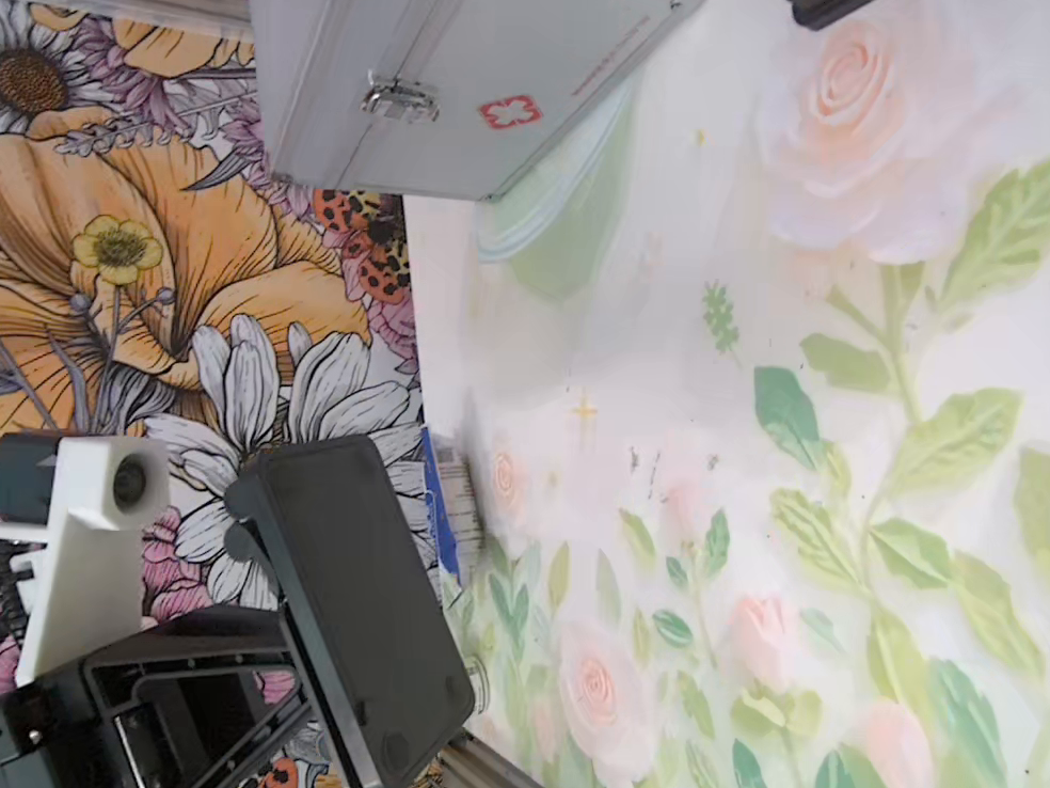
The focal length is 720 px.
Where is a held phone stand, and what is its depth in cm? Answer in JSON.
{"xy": [361, 613], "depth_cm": 24.1}
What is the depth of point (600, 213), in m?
0.438
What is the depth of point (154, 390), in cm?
65.5
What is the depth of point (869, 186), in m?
0.283
